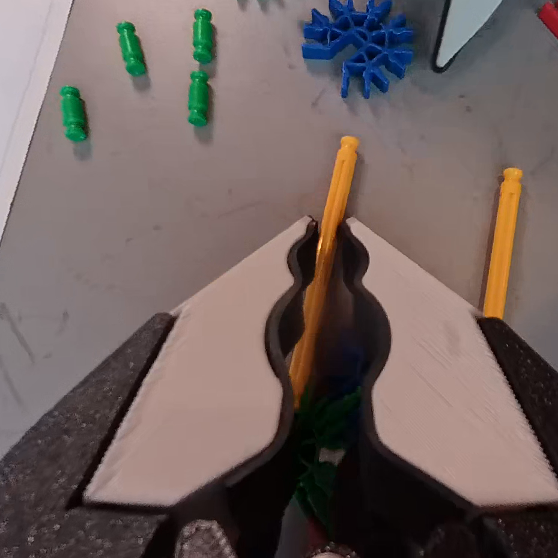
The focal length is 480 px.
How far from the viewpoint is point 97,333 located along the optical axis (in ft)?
0.512

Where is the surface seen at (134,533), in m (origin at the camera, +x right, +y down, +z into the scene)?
(-0.017, 0.032, 0.063)

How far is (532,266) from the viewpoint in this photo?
14.4 centimetres

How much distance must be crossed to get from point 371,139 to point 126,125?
0.082 meters

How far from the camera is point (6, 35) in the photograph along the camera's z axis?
181mm

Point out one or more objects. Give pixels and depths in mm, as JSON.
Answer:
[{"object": "thin yellow plastic rod", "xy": [337, 198], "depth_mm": 150}]

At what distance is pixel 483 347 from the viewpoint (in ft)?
0.281

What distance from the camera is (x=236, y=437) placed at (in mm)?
74

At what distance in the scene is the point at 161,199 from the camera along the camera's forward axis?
0.534 feet

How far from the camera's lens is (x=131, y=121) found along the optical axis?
17.0 centimetres

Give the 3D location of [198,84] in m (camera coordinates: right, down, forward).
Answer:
(-0.025, -0.064, 0.163)

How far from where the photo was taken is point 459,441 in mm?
69
